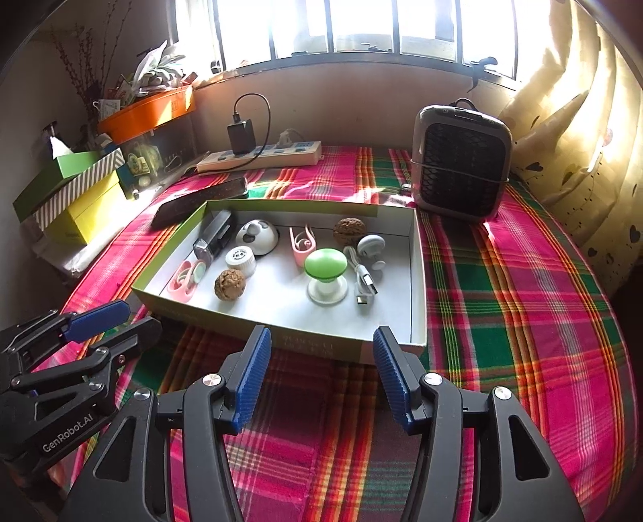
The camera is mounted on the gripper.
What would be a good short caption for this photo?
Robot grippers facing a box of small items
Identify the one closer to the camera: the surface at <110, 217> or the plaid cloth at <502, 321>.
plaid cloth at <502, 321>
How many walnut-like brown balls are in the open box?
There are two of them in the box.
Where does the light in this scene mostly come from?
Bright windows at the back
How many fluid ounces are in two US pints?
Two US pints contain 32 US fluid ounces.
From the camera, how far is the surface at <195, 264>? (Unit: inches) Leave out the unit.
8.5
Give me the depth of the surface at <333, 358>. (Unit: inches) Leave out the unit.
6.1
